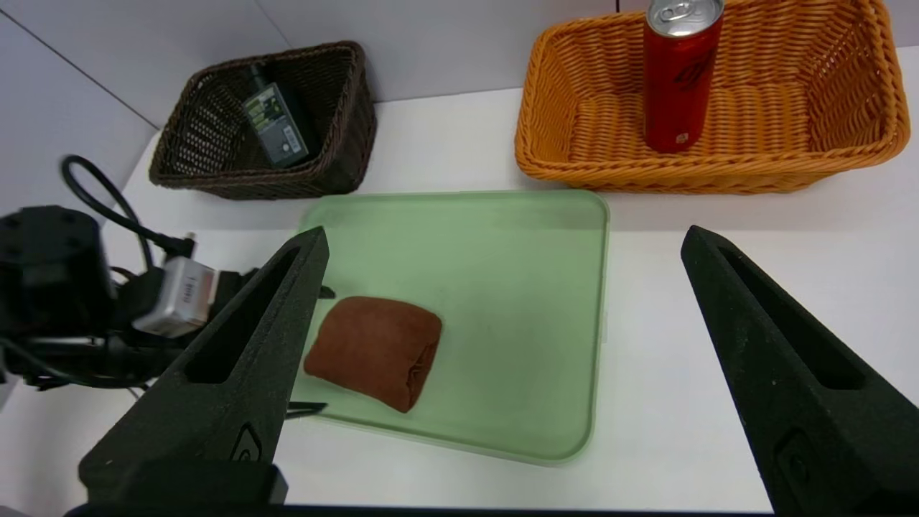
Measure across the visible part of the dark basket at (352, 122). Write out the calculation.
Physical size ≈ 29.6 cm
Edge pixels: (157, 145), (374, 113)
Size in the image = √((374 - 157)² + (145 - 113)²) = 219 px
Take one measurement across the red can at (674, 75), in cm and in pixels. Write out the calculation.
Physical size ≈ 5.3 cm
Edge pixels: (644, 75), (711, 77)
Size in the image = √((711 - 644)² + (77 - 75)²) = 67 px
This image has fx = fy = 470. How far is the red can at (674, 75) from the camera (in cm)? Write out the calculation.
Distance from the camera = focal length × physical size / size in the image = 470 × 5.3 / 67 = 37.2 cm
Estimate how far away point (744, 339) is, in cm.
8.9
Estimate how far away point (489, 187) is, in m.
0.54
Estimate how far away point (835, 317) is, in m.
0.37
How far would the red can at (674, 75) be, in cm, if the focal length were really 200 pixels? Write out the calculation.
Distance from the camera = focal length × physical size / size in the image = 200 × 5.3 / 67 = 15.8 cm
